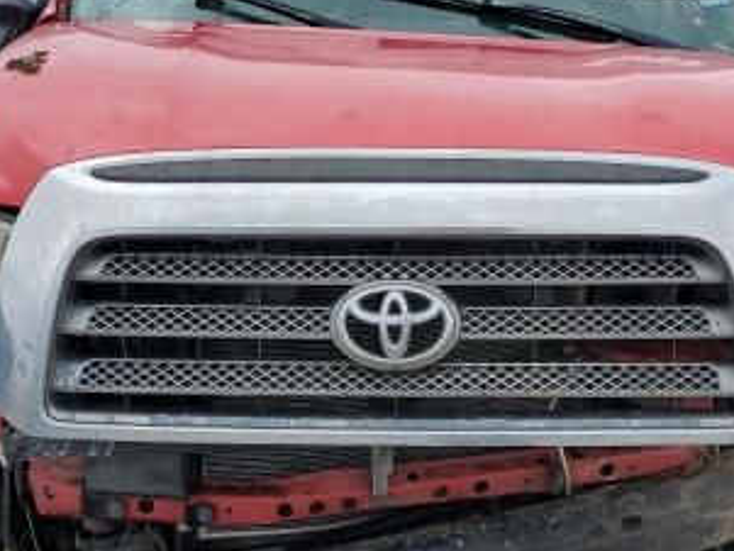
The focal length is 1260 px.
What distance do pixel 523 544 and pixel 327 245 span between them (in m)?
0.72

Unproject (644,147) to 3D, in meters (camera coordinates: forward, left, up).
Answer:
(2.40, -0.53, 0.25)

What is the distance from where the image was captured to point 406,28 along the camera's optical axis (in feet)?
11.1

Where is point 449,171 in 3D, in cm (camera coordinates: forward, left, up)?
(229, -15, 19)

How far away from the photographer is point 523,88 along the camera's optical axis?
8.69 feet

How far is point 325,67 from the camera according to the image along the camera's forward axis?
2771 mm

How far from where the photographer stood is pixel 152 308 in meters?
2.31

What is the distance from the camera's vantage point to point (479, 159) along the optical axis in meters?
2.31

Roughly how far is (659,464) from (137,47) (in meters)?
1.53

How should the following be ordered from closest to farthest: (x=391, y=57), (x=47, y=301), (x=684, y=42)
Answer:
(x=47, y=301) < (x=391, y=57) < (x=684, y=42)

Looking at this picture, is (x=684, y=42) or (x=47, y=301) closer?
(x=47, y=301)

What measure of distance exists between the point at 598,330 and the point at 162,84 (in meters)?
1.04

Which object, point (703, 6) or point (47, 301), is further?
point (703, 6)

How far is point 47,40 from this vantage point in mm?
3242

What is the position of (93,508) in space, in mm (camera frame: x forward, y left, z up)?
(2501, 536, -458)

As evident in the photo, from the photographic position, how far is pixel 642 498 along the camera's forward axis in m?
2.53

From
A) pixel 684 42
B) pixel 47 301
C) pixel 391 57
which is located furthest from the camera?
pixel 684 42

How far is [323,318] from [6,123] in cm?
83

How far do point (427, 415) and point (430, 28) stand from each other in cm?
143

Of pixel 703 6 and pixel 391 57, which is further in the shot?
pixel 703 6

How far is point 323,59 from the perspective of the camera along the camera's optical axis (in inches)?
112

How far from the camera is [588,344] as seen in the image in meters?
2.42

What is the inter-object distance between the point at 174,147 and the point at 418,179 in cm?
47
